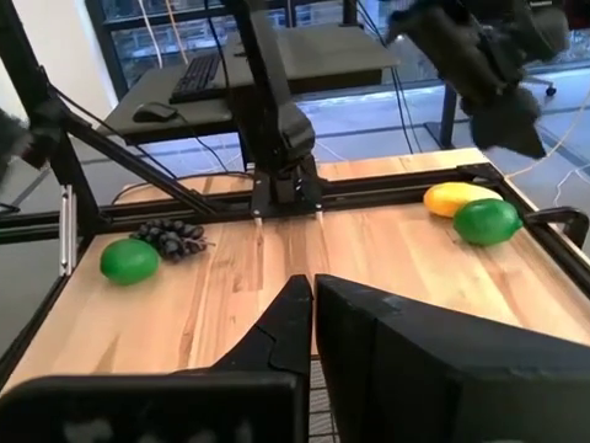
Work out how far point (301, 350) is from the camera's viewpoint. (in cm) 6.6 cm
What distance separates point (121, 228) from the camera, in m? 0.697 m
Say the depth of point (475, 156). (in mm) 801 mm
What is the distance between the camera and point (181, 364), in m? 0.462 m
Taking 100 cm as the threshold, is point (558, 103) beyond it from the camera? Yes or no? Yes
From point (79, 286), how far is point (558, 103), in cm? 354.3 cm
